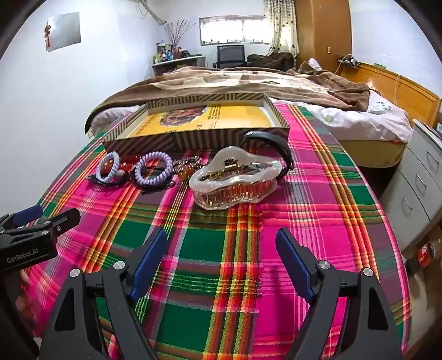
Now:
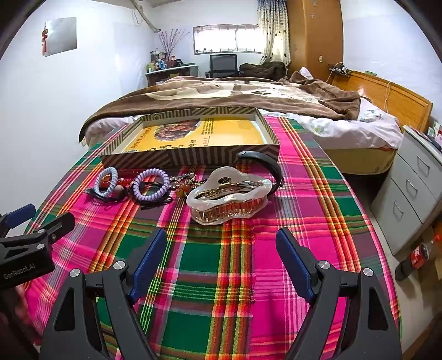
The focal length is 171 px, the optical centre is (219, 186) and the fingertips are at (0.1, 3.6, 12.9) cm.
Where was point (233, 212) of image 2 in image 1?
[240, 196]
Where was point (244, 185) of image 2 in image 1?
[252, 167]
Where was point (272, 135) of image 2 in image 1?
[281, 119]
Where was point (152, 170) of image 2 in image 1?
[154, 153]
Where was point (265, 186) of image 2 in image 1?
[274, 167]
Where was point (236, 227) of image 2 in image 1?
[243, 212]
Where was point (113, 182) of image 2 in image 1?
[115, 167]
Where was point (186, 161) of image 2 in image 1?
[191, 145]
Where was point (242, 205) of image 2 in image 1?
[249, 188]
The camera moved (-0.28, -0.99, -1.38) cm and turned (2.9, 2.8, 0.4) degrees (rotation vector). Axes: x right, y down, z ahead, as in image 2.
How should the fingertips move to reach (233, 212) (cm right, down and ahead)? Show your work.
In image 1: (240, 196)
Lens distortion: small
Without the rotation = (240, 196) rotated by (-2.9, -2.8, -0.4) degrees = (232, 205)
Parallax in y = 205 - 212 = -7 px, too small to triangulate
Estimated depth ≈ 17.9 cm
Right of the camera = (x - centre x) · depth / focal length = (233 - 219) · 17.9 / 171 = 1.5 cm
Down from the camera = (y - centre y) · depth / focal length = (212 - 186) · 17.9 / 171 = 2.7 cm
From the fingertips = (right, down, depth) - fingertips = (1.5, 2.7, 17.9) - (0.1, 3.6, 12.9) = (1.4, -0.9, 5.0) cm
Between the fingers? no
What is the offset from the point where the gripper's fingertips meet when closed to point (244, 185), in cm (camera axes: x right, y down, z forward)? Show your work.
In image 1: (252, 167)
Lens distortion: small
Without the rotation = (252, 167) rotated by (-2.9, -2.8, -0.4) degrees = (243, 176)
Parallax in y = 176 - 185 = -9 px, too small to triangulate
Estimated depth ≈ 18.5 cm
Right of the camera = (x - centre x) · depth / focal length = (244 - 219) · 18.5 / 171 = 2.7 cm
Down from the camera = (y - centre y) · depth / focal length = (185 - 186) · 18.5 / 171 = -0.1 cm
From the fingertips = (right, down, depth) - fingertips = (2.7, -0.1, 18.5) - (0.1, 3.6, 12.9) = (2.6, -3.7, 5.6) cm
Between the fingers? no
